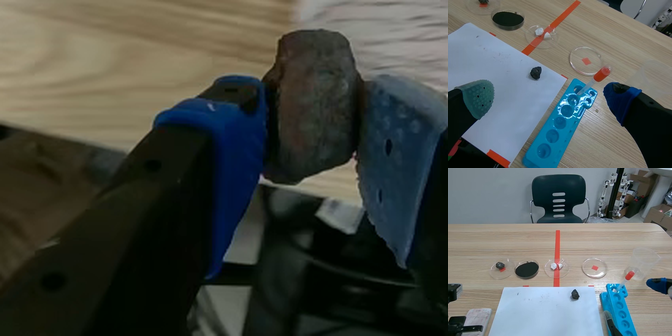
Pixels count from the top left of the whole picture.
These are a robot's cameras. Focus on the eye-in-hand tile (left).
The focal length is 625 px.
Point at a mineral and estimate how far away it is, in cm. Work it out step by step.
Location: (315, 103)
Edges: (271, 106), (359, 106)
Span in the image = 359 - 271 = 88 px
Physical span: about 2.1 cm
Depth = focal length * physical span / span in the image = 625 * 2.1 / 88 = 14.9 cm
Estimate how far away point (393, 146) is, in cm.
13.2
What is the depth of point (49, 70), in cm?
15.7
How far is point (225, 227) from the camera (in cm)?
13.0
